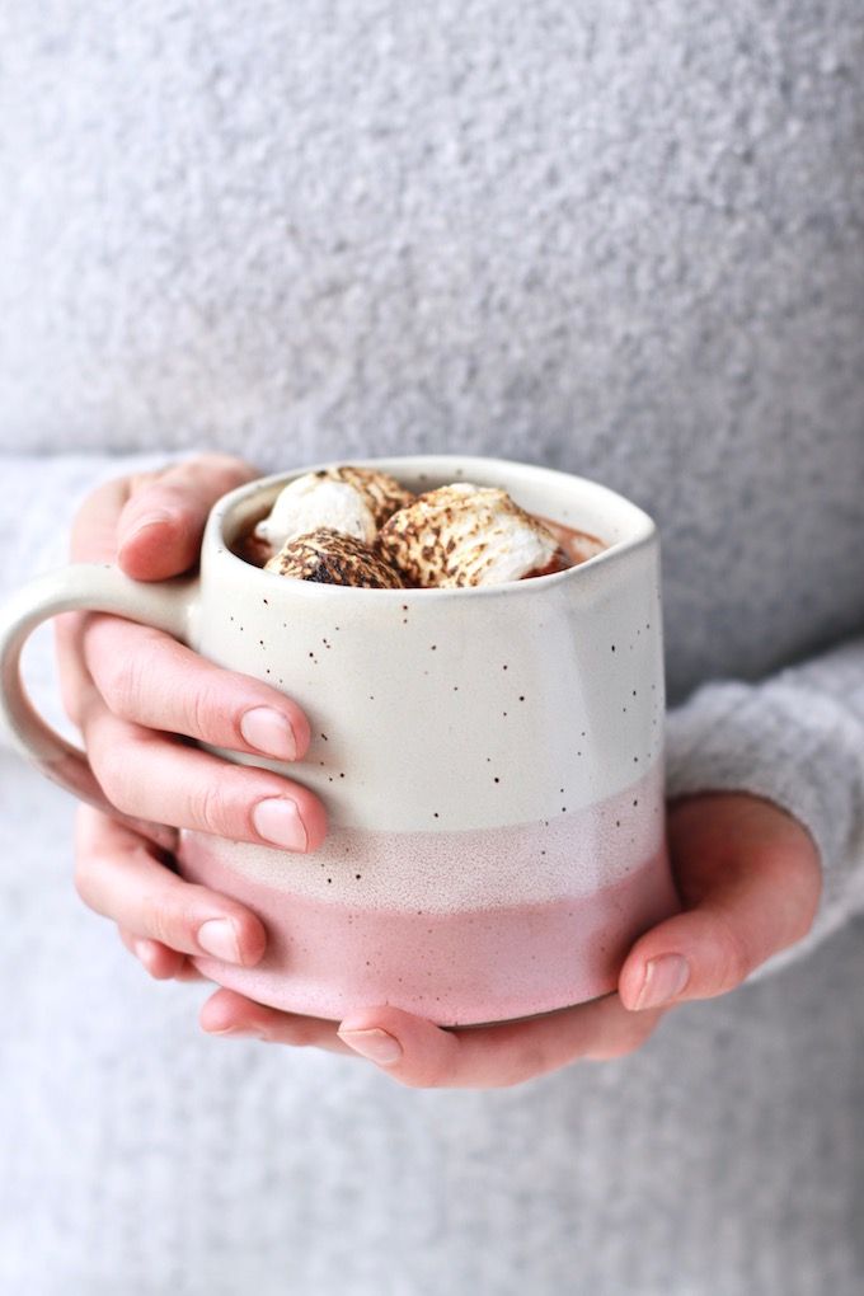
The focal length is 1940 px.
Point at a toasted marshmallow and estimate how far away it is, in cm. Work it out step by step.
Location: (465, 538)
Opposite edges: (379, 536), (557, 541)
Size in the image = √((557 - 379)² + (541 - 536)²) = 178 px
Actual size ≈ 3.6 cm
Depth = focal length · actual size / size in the image = 1940 · 3.6 / 178 = 39.2 cm
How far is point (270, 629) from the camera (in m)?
0.37
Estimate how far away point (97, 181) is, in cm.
53.5
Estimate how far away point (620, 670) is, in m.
0.38
